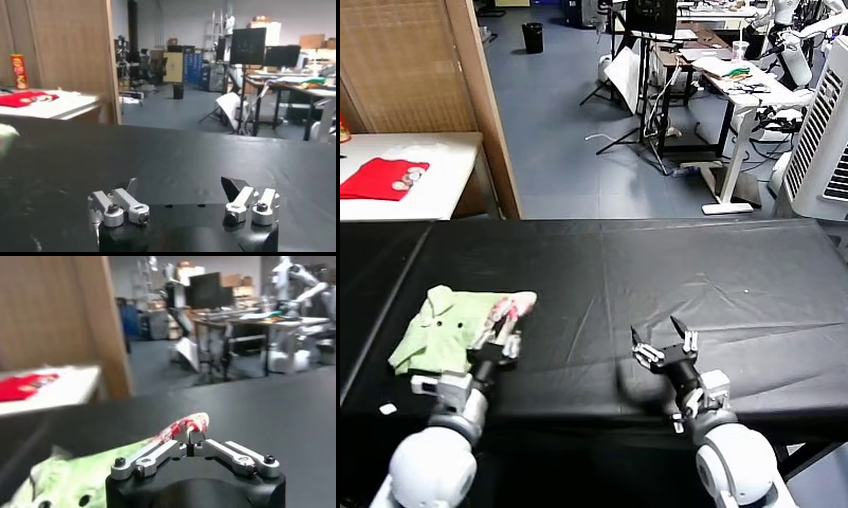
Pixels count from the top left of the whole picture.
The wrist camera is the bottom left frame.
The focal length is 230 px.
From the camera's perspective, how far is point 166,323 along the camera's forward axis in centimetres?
618.4

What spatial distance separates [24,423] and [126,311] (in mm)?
7321

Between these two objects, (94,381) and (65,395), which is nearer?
(65,395)

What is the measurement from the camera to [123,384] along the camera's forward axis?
1.125 m

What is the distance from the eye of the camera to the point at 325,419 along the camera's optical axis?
0.413 meters

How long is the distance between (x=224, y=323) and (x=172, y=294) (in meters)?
1.042

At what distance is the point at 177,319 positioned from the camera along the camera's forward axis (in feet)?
12.528

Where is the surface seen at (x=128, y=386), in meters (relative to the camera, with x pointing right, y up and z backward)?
(-0.189, -0.021, -1.092)

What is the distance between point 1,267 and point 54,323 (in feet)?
1.103

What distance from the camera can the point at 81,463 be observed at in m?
0.351

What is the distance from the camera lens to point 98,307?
3.622 ft

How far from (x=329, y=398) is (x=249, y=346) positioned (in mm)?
3763

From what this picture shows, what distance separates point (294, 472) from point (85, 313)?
52.79 inches

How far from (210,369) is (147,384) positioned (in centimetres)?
105.0

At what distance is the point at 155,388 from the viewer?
2958mm

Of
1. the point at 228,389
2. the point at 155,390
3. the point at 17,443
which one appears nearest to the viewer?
the point at 17,443

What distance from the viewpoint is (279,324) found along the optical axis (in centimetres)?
155.8

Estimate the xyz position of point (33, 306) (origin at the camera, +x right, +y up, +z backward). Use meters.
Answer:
(-0.726, 0.410, -1.248)

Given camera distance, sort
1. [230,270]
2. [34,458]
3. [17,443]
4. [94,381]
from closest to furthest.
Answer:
[34,458], [17,443], [94,381], [230,270]

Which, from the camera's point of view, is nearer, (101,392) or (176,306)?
(101,392)

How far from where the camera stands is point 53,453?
1.403 feet

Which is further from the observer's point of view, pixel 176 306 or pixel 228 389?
pixel 176 306

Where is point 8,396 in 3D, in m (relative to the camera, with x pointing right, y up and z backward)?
(-0.509, -0.047, -0.739)
